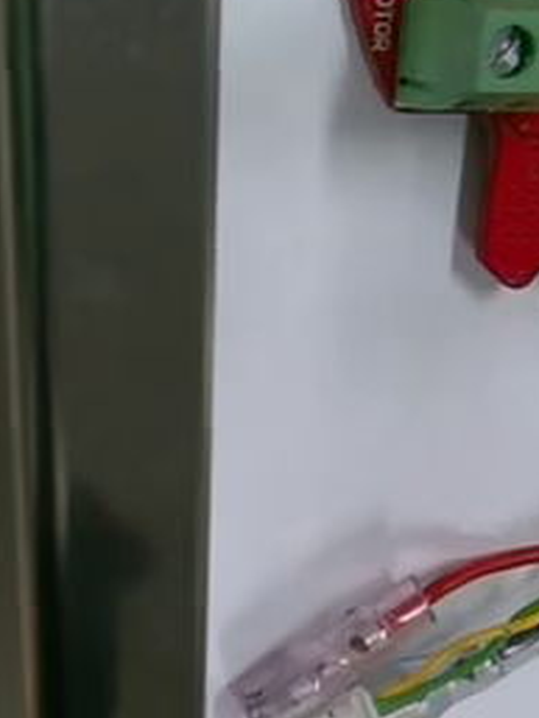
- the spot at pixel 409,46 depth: 0.11 m
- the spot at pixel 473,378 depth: 0.13 m
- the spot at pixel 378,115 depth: 0.11 m
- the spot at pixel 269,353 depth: 0.11 m
